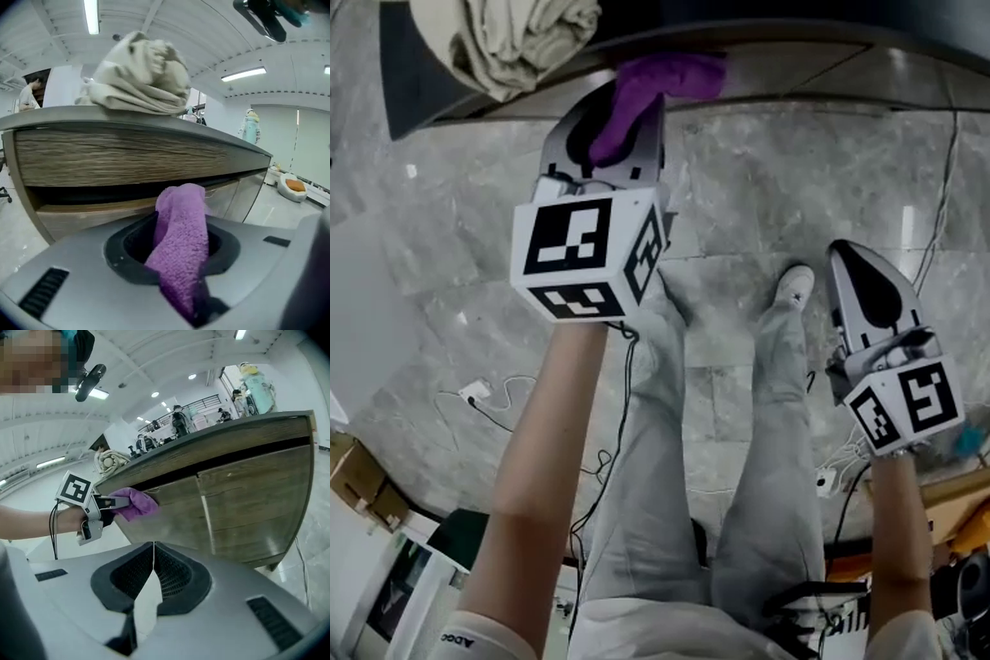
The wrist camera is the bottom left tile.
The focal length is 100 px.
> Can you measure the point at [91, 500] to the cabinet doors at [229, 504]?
~34.2 centimeters
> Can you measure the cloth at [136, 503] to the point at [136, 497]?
~1.8 centimeters
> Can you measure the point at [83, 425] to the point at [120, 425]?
~123.4 centimeters
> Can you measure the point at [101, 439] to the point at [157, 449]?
~445.2 centimeters
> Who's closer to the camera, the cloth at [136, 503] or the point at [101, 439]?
The cloth at [136, 503], it seems.
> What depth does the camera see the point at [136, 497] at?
It's 27.8 centimeters away.
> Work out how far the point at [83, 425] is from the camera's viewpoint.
It's about 210.0 centimeters away.
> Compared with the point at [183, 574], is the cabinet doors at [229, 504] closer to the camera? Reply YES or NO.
NO.
